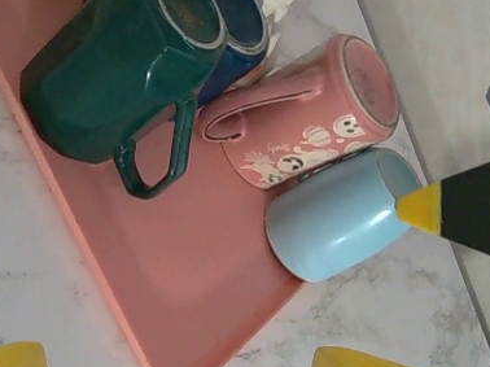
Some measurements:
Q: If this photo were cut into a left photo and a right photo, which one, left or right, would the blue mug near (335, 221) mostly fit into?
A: Right.
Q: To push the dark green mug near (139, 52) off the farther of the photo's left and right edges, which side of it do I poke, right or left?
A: Left.
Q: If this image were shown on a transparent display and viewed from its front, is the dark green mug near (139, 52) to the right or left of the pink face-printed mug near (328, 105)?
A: Left.
